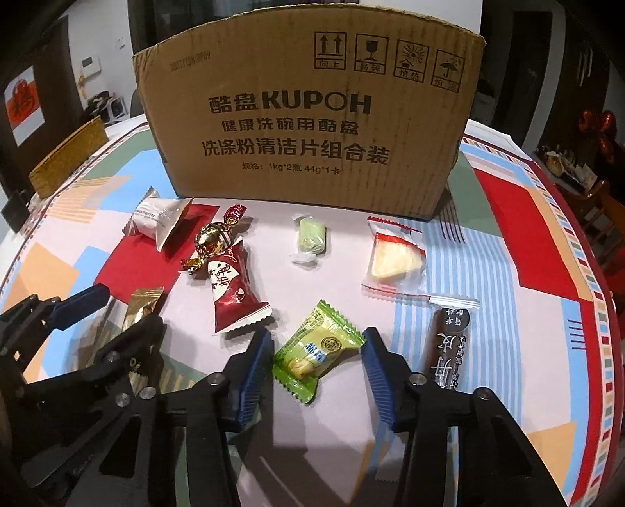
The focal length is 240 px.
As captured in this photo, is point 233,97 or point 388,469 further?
point 233,97

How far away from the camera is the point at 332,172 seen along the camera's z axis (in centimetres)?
15.5

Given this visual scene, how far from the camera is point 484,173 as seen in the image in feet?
0.79

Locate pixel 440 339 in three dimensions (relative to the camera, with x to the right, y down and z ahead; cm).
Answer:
(6.4, 3.6, 10.9)

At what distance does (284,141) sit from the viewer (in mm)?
139

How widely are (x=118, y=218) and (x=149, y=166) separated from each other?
10.9 centimetres

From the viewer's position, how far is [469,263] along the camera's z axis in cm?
15.2

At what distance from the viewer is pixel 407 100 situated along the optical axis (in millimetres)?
102

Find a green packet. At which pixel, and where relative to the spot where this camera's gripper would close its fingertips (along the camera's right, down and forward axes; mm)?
[313,351], offset (-2, 3, -20)

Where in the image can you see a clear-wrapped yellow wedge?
(395, 259)

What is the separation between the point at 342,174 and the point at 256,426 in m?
0.16

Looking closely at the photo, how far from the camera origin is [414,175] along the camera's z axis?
143 mm

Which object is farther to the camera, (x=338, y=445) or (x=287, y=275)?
(x=287, y=275)

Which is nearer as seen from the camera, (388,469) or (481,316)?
(388,469)

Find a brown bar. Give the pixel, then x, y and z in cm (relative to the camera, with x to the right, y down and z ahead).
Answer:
(449, 351), at (6.6, 4.1, 10.2)

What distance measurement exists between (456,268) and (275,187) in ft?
0.48

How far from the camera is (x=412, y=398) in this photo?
6.9cm

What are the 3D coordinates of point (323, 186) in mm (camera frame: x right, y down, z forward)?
(5, -59, 167)

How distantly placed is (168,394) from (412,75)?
181mm

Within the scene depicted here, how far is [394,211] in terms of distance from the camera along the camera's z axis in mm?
175

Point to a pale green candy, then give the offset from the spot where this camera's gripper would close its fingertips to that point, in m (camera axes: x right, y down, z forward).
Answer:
[311, 240], offset (-0.004, -0.054, 0.022)
